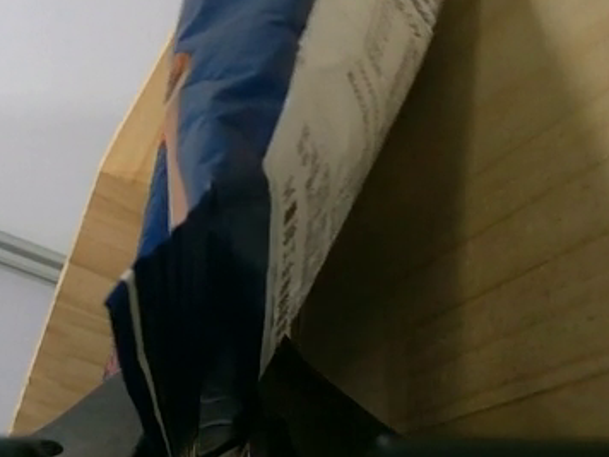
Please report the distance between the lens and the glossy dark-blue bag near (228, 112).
3.9in
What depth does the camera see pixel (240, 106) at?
4.0in
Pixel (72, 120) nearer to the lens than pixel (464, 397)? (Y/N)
N
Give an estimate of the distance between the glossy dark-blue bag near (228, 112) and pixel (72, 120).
21.3in
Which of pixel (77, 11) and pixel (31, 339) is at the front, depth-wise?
Pixel (77, 11)
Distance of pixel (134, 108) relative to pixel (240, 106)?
9.3in
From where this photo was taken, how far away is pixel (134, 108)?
12.6in
